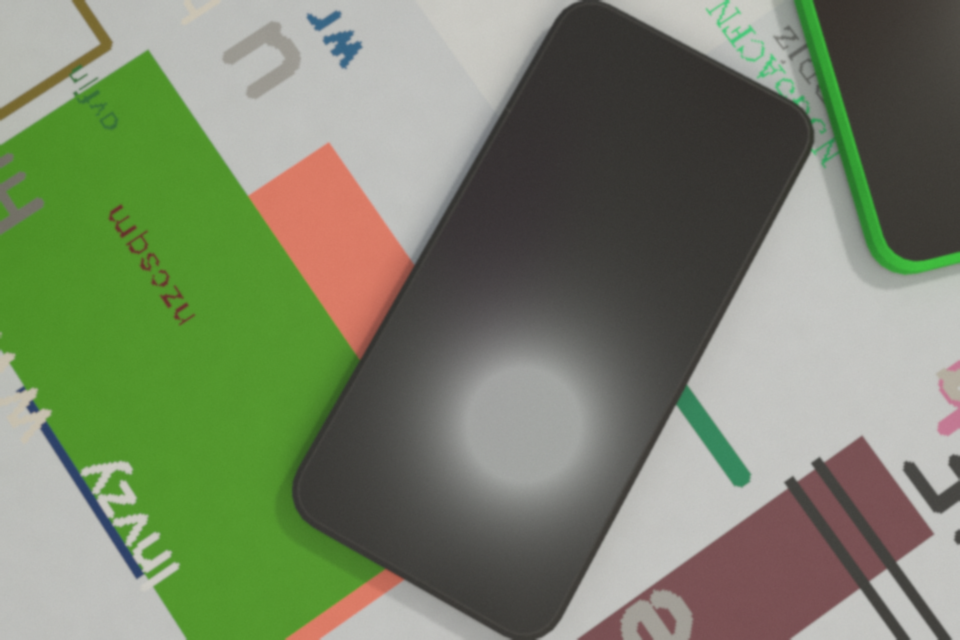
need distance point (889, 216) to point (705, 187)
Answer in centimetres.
That's roughly 4.4 cm.
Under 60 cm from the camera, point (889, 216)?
yes
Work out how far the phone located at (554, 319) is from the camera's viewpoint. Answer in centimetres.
I'd say 28.4 cm.
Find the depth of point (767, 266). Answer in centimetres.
It's 29.4 cm away.
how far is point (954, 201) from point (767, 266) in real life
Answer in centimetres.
Just about 4.6 cm.
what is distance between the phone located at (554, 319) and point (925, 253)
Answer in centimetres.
Estimated: 8.9 cm.
